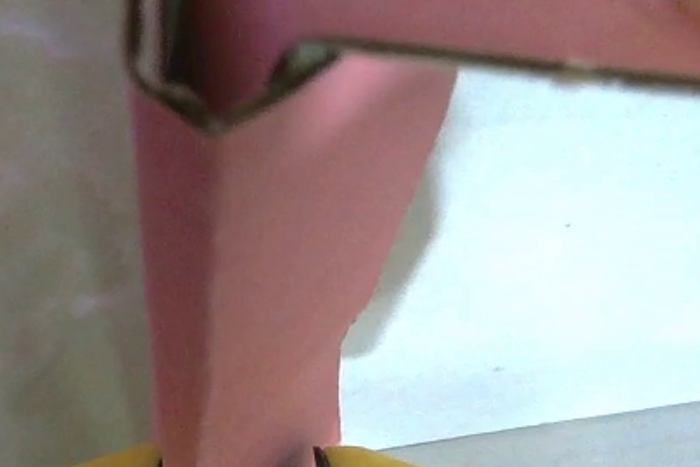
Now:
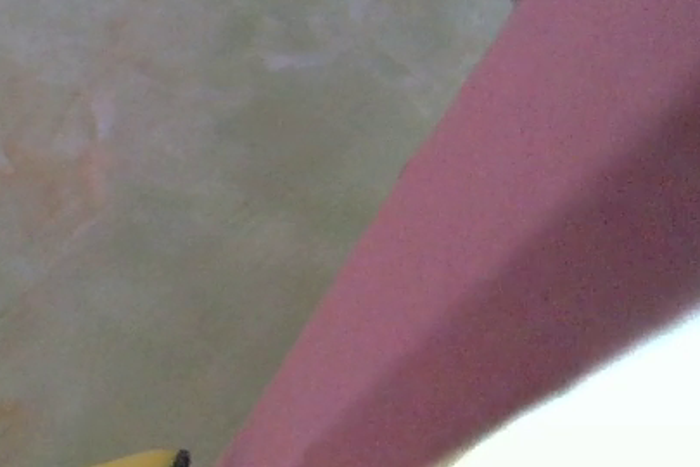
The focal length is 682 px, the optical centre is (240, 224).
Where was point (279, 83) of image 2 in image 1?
[83, 333]
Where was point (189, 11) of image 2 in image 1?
out of view
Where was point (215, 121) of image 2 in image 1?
[8, 396]
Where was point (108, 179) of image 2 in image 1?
out of view
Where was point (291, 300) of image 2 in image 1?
out of view
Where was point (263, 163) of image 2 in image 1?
[60, 438]
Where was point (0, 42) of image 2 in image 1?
out of view
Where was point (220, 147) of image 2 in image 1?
[12, 428]
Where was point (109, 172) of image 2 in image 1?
out of view
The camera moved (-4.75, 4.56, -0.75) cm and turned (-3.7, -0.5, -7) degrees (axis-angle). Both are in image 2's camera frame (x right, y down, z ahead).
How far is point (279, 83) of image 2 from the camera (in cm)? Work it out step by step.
In image 1: (83, 333)
Lens distortion: small
Corrected for the turn = (83, 333) rotated by (3.7, 0.5, 7) degrees = (81, 269)
Disparity in x = 81 - 279 = -198 px
Pixels from centre = 81 - 240 = -159 px
Depth = (focal length * move right - pixels from centre * move ahead) / disparity = (682 * (-4.75) - (-159) * (-0.75)) / (-198) = (-3239.5 - 119.25) / (-198) = -3358.75 / (-198) = 17.0 cm
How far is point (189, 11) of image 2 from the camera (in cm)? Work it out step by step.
In image 1: out of view, so can't triangulate
Depth ≈ 17.4 cm
